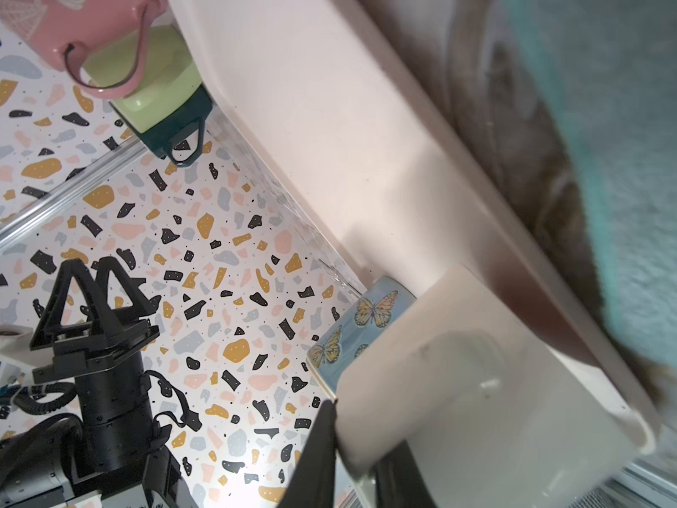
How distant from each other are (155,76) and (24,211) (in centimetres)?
66.1

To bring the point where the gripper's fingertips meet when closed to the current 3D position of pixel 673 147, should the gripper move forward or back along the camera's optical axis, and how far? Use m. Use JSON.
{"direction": "back", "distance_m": 0.045}

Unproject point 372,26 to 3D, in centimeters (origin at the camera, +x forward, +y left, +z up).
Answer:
(9.4, -1.2, 7.1)

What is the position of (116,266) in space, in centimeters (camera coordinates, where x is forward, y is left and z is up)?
(35.2, 25.9, -1.4)

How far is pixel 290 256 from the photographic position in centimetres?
81.5

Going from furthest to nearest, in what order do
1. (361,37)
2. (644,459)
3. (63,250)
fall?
(63,250) > (644,459) > (361,37)

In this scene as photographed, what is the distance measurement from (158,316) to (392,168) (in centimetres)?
80.5

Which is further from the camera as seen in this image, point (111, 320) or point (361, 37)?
point (111, 320)

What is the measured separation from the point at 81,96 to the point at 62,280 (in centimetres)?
50.1

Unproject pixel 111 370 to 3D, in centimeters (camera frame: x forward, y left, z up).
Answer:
(30.5, 22.9, -11.0)

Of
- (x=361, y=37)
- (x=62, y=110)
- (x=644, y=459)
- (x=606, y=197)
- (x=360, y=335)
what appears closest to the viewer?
(x=606, y=197)

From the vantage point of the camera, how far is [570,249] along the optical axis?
9.7cm

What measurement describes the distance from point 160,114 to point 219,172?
1.518 ft

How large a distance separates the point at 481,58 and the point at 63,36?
1.089ft

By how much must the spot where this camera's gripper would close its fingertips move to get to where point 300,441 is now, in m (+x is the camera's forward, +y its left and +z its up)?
(0.686, 0.103, -0.423)

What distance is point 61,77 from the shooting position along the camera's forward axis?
549 mm

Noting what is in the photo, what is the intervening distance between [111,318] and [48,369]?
0.059m

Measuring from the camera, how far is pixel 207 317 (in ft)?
2.552

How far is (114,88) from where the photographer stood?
0.260m

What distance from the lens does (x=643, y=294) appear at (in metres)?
0.071

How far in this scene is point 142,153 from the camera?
30.54 inches

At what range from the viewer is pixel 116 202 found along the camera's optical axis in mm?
765

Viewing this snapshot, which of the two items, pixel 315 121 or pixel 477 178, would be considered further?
pixel 315 121

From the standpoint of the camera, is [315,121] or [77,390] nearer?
[315,121]

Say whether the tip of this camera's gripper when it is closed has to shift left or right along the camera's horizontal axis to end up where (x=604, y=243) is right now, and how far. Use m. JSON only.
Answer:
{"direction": "right", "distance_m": 0.067}

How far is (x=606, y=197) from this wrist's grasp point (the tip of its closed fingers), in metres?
0.093

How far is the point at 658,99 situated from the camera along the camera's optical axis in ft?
0.156
